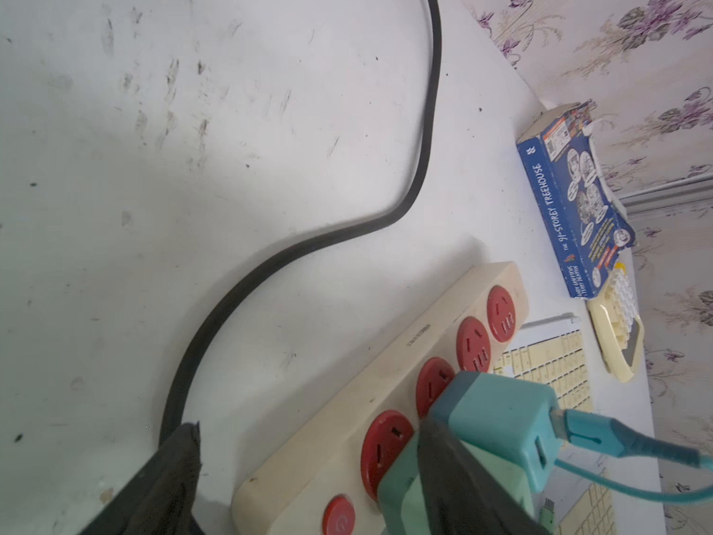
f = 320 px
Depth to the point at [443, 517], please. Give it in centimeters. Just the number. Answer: 8.7
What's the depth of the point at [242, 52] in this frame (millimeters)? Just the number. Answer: 159
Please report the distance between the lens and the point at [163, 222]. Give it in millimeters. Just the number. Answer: 124
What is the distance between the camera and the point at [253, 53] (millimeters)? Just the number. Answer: 164
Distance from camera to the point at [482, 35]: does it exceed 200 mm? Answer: yes
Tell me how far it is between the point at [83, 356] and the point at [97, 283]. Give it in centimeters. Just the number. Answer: 2.5
